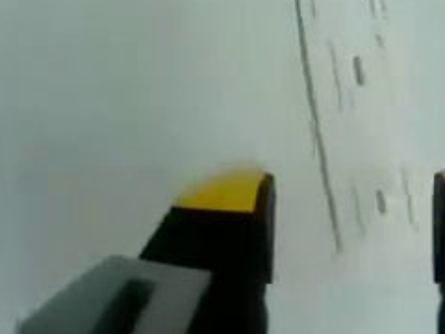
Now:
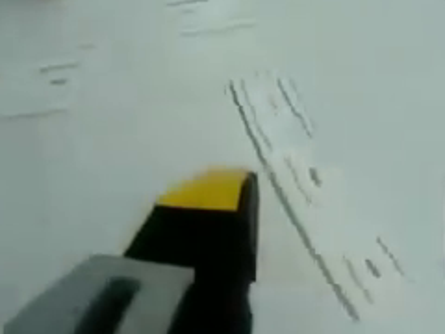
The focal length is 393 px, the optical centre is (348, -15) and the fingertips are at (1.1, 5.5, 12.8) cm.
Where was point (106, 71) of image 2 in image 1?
out of view
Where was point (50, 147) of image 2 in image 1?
out of view
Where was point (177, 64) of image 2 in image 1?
out of view
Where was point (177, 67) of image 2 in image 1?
out of view
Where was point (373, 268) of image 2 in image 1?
[382, 202]
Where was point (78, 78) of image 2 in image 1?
out of view
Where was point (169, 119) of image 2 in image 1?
out of view
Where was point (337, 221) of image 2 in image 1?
[366, 138]
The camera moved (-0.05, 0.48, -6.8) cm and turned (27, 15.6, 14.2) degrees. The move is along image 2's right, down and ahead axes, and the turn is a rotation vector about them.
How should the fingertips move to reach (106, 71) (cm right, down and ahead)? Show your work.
In image 1: out of view, so can't triangulate
Depth by eye ≈ 21.3 cm
Right of the camera ≈ -15.5 cm
Down from the camera ≈ 5.5 cm
Offset = (right, down, depth) − fingertips = (-15.5, 5.5, 21.3) − (1.1, 5.5, 12.8) = (-16.6, 0.0, 8.5) cm
Would the fingertips close on that exact spot? no
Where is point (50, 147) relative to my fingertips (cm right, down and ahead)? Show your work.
In image 1: out of view, so can't triangulate
Depth by eye ≈ 16.0 cm
Right of the camera ≈ -16.8 cm
Down from the camera ≈ 9.2 cm
Offset = (right, down, depth) − fingertips = (-16.8, 9.2, 16.0) − (1.1, 5.5, 12.8) = (-17.9, 3.7, 3.2) cm
Would the fingertips close on that exact spot? no
